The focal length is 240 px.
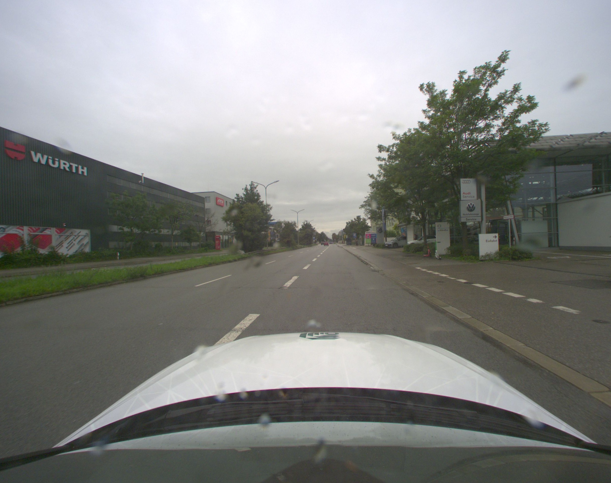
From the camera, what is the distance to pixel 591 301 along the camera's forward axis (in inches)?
190

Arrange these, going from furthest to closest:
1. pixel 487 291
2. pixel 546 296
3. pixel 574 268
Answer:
pixel 574 268
pixel 487 291
pixel 546 296

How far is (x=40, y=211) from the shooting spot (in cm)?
2572

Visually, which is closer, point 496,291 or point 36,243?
point 496,291

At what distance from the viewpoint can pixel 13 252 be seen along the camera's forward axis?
20693 mm

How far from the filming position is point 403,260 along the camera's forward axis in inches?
667

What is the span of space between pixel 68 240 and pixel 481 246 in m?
39.5

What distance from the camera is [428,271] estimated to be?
1111cm

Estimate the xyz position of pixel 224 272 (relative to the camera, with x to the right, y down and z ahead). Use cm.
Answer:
(-413, 157, 1248)

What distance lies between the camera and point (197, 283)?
9.00m

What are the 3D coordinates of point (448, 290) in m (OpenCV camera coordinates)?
(4.21, 1.42, 6.91)

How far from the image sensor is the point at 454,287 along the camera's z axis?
23.8 ft

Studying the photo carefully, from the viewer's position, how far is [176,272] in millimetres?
12708

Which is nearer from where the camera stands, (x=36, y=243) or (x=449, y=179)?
(x=449, y=179)

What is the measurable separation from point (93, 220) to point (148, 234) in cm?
612

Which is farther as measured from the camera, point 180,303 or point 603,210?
point 603,210

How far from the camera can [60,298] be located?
23.0 feet

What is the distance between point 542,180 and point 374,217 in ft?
69.7

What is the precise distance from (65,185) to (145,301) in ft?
106

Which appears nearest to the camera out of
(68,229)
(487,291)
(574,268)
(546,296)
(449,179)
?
(546,296)

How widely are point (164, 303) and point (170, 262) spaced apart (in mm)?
10593

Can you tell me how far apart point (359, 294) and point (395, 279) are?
3.53 metres

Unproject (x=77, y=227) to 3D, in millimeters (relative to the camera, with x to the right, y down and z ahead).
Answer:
(-26526, -1603, 29409)
